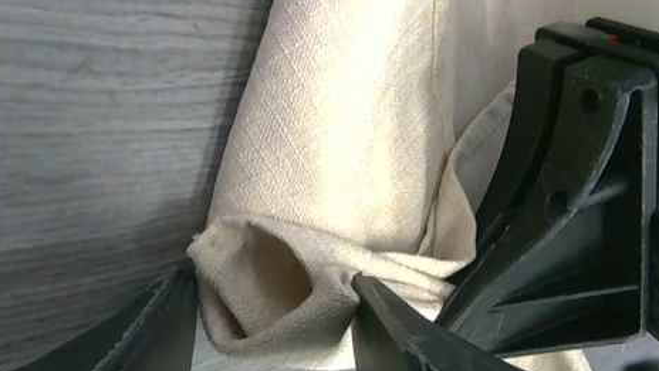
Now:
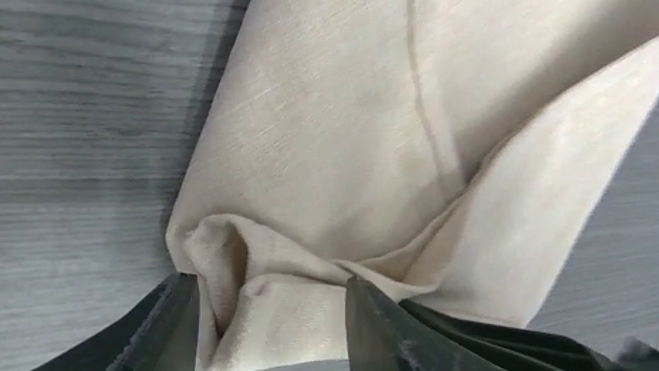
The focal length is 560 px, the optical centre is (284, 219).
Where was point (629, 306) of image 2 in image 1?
hidden
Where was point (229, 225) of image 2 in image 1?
moved
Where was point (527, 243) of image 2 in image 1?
hidden
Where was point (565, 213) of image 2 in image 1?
hidden
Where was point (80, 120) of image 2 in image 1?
out of view
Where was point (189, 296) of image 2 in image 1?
on the gripper
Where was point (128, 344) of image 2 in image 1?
on the gripper
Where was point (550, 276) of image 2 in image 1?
hidden
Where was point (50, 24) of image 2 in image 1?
out of view
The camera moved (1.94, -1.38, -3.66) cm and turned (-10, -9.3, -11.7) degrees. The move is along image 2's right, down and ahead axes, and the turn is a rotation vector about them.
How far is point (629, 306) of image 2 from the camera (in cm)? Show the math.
Same point in image 1: hidden, so can't triangulate
Depth by eye ≈ 37.3 cm
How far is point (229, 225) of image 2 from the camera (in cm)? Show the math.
Same point in image 1: it moved, so can't triangulate
Depth by eye ≈ 18.3 cm
